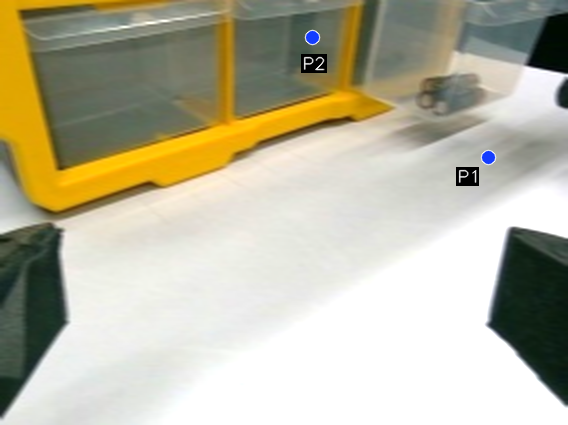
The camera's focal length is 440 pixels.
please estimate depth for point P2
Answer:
Approx. 314 mm
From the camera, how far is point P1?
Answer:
Approx. 346 mm
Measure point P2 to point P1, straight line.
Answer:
Approx. 160 mm
